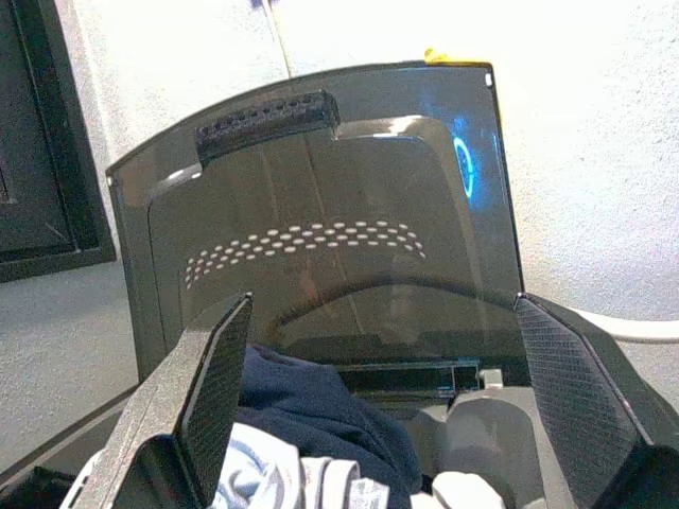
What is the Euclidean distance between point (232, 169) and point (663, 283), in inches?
approx 19.7 inches
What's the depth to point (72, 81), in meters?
About 0.665 meters from the camera.
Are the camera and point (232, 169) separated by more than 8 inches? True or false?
true
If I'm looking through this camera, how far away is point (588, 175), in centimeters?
The depth is 49.9 centimeters.
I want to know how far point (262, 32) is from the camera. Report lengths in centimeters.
58.2 centimeters or so.
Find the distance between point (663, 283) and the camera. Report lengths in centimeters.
49.0 centimeters or so.
